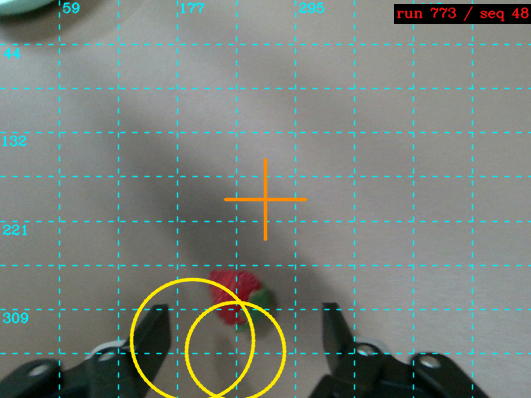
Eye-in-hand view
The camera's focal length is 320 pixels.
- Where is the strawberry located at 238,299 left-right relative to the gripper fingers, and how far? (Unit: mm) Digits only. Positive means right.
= -4
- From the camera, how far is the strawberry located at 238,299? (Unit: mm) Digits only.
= 169
